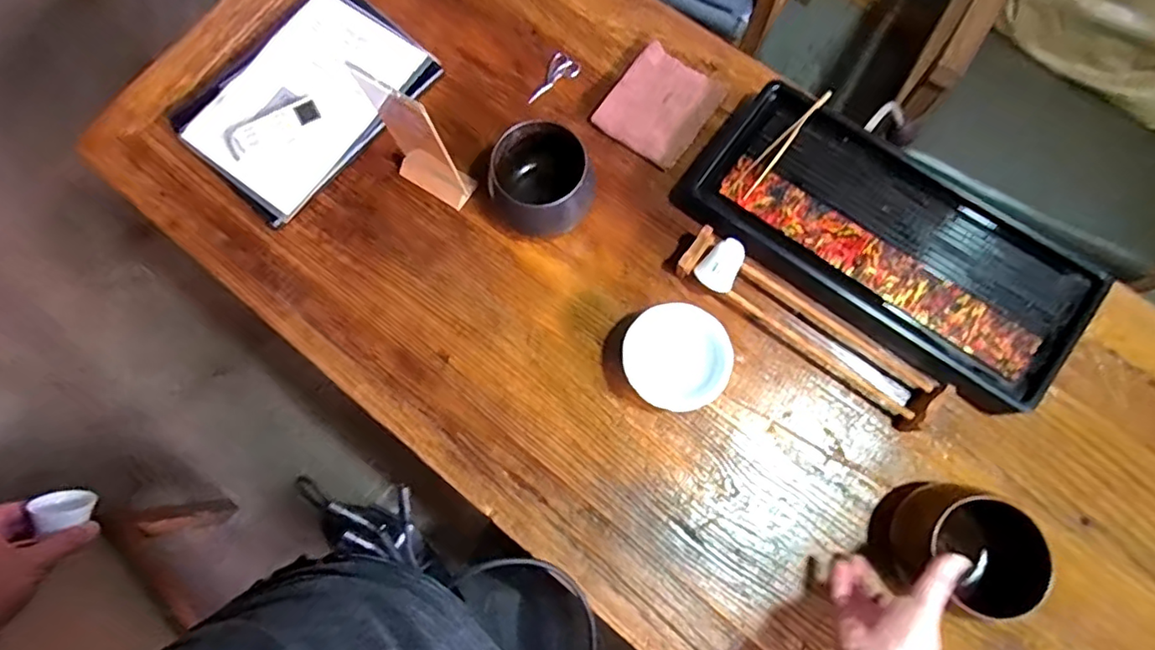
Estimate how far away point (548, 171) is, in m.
0.702
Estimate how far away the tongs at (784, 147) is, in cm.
73.2
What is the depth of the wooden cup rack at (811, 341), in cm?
72.5
